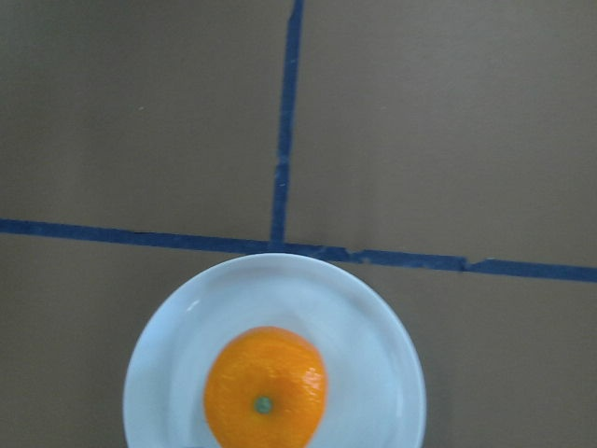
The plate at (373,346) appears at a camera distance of 0.251 m.
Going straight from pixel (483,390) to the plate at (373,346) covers 0.068 m.
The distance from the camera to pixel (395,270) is 0.255 m.
